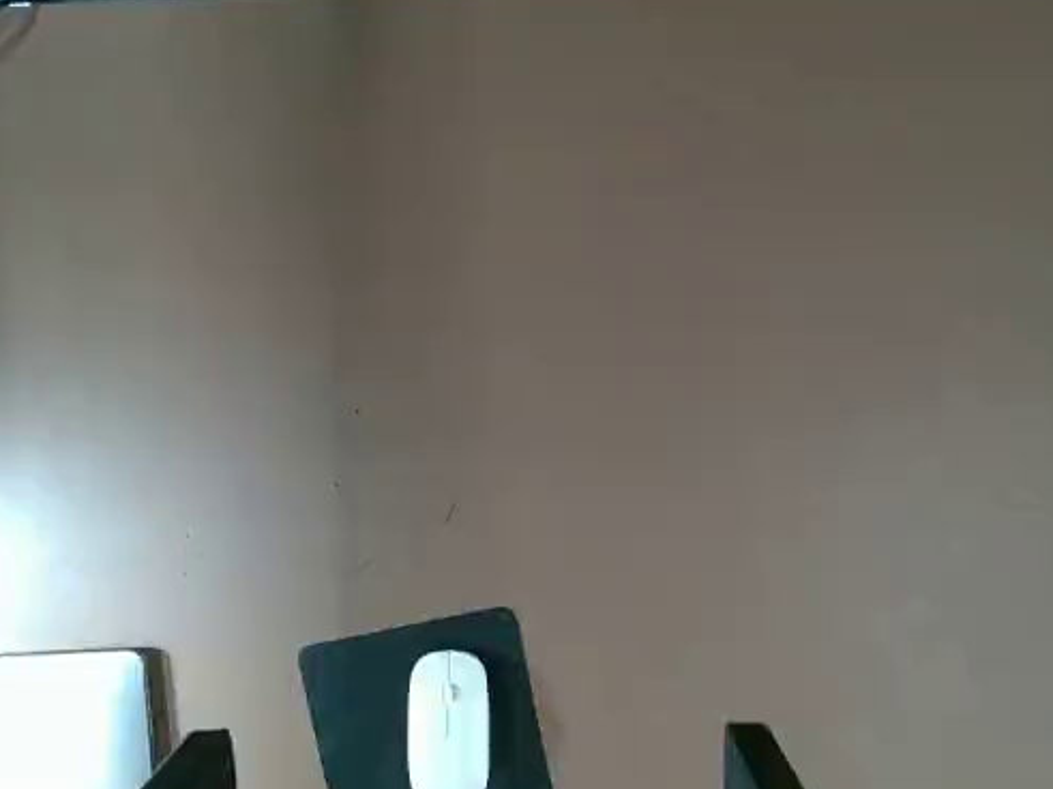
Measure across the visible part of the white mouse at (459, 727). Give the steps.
Actual size: about 5.8 cm
Edges: (408, 727), (490, 727)
Size in the image = 490 - 408 = 82 px
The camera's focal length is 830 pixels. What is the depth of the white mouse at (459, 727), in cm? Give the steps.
Distance = focal length * actual size / size in the image = 830 * 5.8 / 82 = 58.7 cm
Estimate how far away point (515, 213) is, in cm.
59.0
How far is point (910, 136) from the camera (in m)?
0.59
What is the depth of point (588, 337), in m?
0.59
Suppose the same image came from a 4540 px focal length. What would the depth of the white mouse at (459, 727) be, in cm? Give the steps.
Distance = focal length * actual size / size in the image = 4540 * 5.8 / 82 = 321.1 cm
